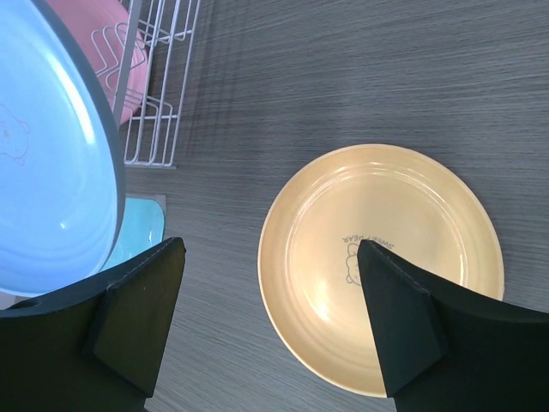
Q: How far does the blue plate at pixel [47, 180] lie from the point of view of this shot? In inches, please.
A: approximately 7.5 in
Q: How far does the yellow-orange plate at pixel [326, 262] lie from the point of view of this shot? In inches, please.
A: approximately 12.1 in
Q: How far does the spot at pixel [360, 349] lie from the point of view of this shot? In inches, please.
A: approximately 11.1 in
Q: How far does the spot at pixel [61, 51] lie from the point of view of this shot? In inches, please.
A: approximately 5.1 in
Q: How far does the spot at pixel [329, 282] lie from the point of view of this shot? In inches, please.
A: approximately 11.9 in
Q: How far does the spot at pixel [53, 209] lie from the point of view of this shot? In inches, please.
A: approximately 7.8 in
